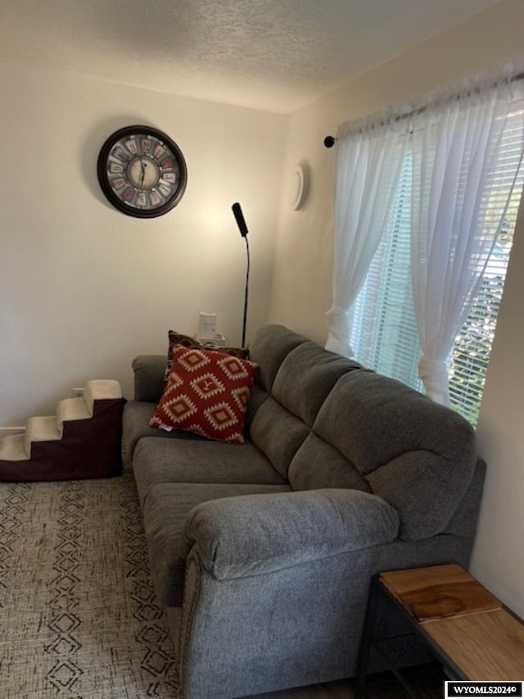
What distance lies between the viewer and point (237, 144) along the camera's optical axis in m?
3.58

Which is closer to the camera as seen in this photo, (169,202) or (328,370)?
(328,370)

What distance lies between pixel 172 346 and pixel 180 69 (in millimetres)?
1519

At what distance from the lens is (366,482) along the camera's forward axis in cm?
185

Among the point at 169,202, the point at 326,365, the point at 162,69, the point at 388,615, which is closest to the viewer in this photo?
the point at 388,615

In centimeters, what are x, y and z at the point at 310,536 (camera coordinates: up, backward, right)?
(-53, -149, 14)

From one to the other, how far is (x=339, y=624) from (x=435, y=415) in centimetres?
73

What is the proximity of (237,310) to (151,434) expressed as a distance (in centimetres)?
147

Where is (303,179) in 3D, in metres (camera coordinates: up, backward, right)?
(1.06, -3.26, 0.26)

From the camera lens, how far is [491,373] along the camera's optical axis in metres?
1.75

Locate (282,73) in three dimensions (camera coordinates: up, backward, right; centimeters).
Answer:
(145, -273, 11)

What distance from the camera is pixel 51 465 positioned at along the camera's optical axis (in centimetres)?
291

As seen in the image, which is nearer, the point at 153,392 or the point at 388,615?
the point at 388,615

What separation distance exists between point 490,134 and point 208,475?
1.70 meters

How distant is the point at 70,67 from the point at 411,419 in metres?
2.79

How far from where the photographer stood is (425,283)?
1999 mm

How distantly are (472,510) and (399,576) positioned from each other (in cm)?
34

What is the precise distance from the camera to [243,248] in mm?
3758

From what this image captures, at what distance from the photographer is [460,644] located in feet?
4.44

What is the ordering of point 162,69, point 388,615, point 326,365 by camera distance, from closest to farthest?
point 388,615, point 326,365, point 162,69

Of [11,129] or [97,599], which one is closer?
[97,599]

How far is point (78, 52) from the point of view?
276cm

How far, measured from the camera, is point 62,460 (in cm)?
292
